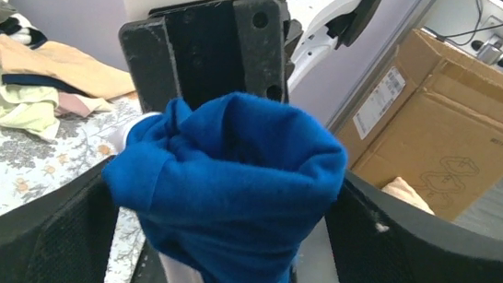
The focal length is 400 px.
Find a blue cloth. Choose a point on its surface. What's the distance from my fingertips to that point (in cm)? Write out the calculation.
Where the fingertips would meet: pixel (222, 164), depth: about 14.9 cm
Blue cloth: pixel (225, 173), depth: about 10.4 cm
Ahead = object depth - fingertip depth = 10.4 - 14.9 = -4.5 cm
Right of the fingertips: about 0.1 cm
Down from the fingertips: about -0.3 cm
Straight-line distance = sqrt(ahead^2 + right^2 + down^2) = sqrt((-4.5)^2 + 0.1^2 + (-0.3)^2) = 4.5 cm
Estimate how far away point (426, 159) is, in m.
0.70
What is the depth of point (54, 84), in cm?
62.0
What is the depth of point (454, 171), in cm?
71.2
